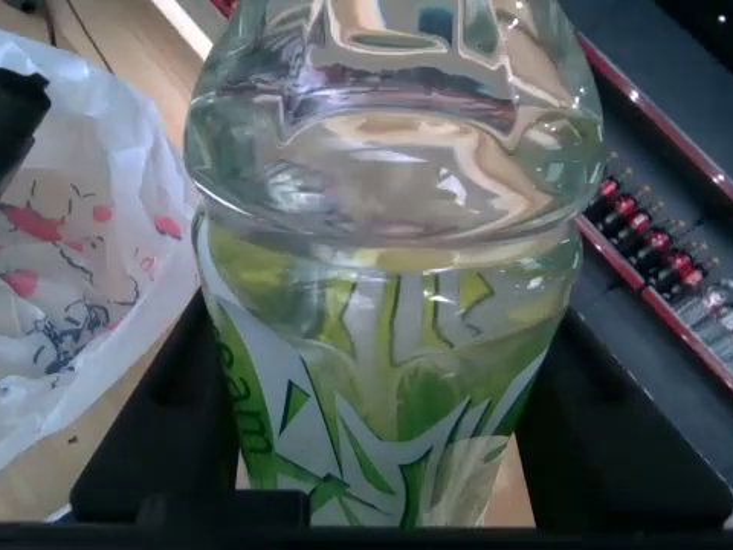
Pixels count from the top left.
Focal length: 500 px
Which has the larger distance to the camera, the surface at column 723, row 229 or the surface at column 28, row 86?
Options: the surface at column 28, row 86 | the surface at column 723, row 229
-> the surface at column 723, row 229
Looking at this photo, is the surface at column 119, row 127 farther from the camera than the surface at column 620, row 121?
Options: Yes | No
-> No
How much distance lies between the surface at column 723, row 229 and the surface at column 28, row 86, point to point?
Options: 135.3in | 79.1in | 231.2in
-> 79.1in
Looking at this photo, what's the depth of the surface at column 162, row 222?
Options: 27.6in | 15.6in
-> 15.6in
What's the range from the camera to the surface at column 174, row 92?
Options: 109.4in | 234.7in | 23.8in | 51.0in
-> 23.8in
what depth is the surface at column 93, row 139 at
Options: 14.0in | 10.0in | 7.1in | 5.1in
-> 14.0in
